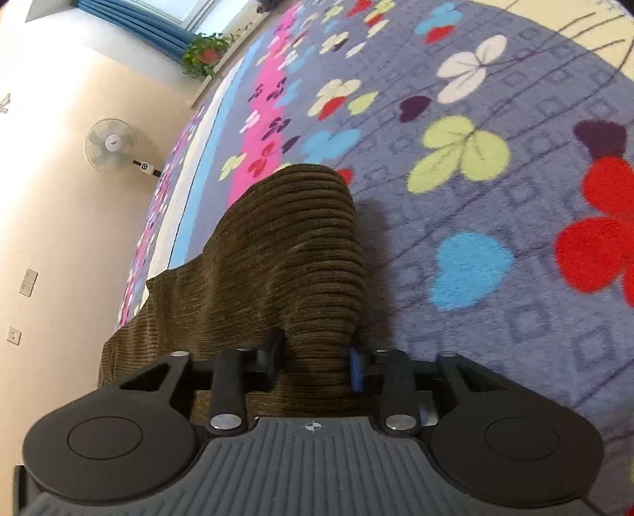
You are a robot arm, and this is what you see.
Point (476, 266) appears at a camera distance of 5 inches.
The scene depth at point (452, 128) is 7 inches.
The 3D distance between point (453, 350) and point (90, 274) comes to 84 inches.
The distance of point (144, 334) from point (452, 128) is about 19 inches.
The picture puts point (142, 178) at a depth of 82 inches.
Taking depth into account, point (476, 266) and point (142, 178) are 101 inches apart.
The picture puts point (90, 274) at a depth of 62 inches.
The distance between the lens and point (453, 350) is 5 inches.
